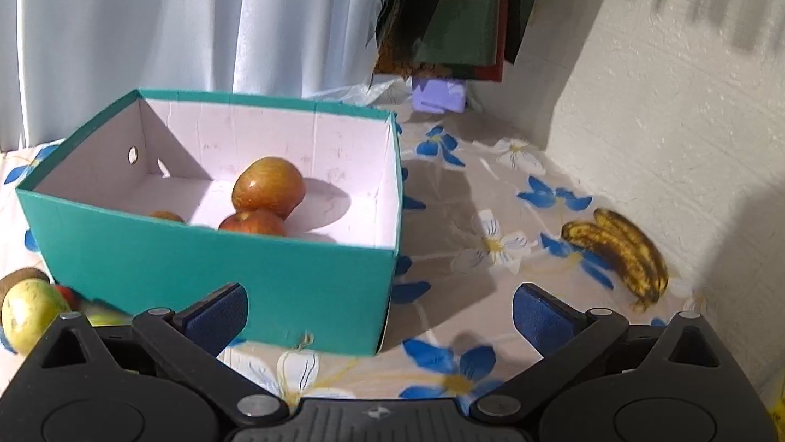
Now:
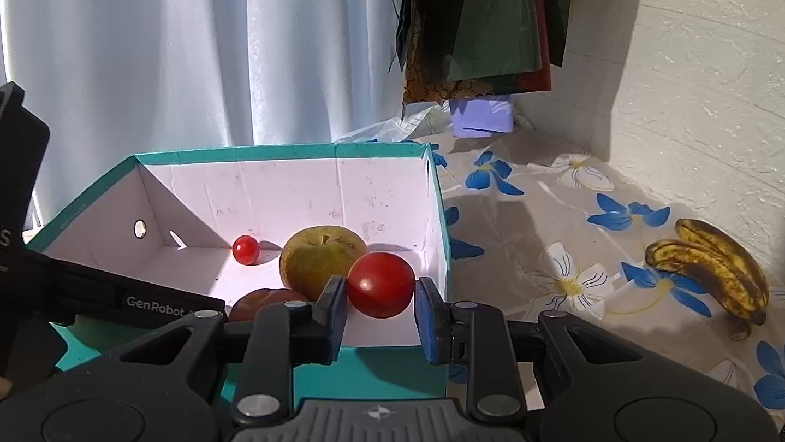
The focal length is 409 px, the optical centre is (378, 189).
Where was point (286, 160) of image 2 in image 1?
[272, 109]
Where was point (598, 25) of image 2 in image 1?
[555, 33]
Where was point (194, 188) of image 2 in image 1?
[187, 123]
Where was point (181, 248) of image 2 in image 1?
[165, 176]
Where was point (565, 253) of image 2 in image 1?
[493, 218]
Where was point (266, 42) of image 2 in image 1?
[258, 2]
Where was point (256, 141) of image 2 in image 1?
[235, 88]
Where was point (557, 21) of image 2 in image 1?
[516, 27]
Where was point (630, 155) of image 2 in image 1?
[564, 149]
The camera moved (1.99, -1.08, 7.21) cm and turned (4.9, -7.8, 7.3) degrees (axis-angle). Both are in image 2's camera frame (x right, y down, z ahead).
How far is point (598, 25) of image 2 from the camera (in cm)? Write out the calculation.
Match in image 1: (555, 33)
Lens distortion: too large to triangulate
Estimated depth ≈ 45.1 cm
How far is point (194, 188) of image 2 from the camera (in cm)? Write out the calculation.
Match in image 1: (187, 123)
Lens distortion: too large to triangulate
Estimated depth ≈ 36.2 cm
